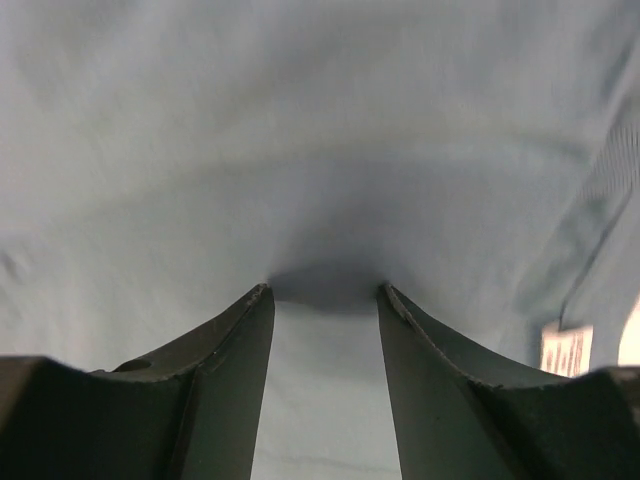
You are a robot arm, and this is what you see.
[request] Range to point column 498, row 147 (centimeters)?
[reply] Approx. 13 centimeters
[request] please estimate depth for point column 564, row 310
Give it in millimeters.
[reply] Approx. 157 millimeters
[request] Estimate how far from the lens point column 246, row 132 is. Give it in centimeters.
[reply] Approx. 13 centimeters
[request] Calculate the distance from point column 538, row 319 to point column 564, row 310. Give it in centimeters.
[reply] Approx. 1 centimeter
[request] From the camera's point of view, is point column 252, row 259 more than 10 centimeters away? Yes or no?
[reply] Yes
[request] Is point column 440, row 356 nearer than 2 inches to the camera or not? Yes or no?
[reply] No
